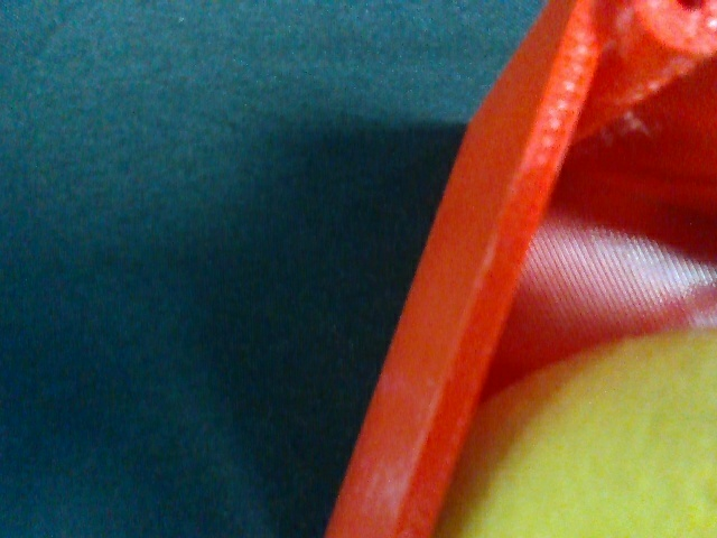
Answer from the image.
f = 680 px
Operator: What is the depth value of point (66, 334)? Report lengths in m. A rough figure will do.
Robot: 0.14 m
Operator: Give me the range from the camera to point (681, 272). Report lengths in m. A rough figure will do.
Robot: 0.13 m
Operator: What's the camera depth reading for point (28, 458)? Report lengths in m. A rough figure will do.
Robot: 0.14 m
